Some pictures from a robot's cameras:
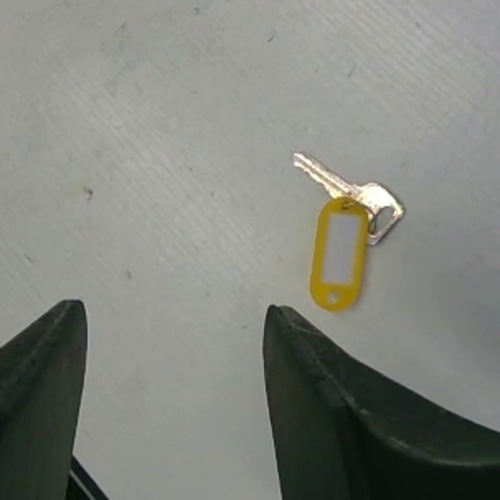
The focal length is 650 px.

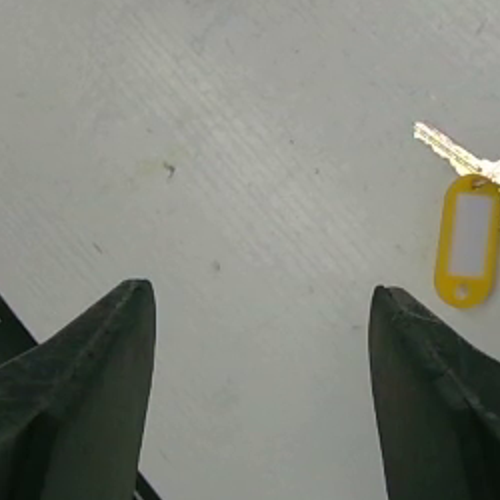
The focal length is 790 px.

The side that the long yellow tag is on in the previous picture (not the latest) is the right.
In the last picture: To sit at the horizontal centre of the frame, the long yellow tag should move left.
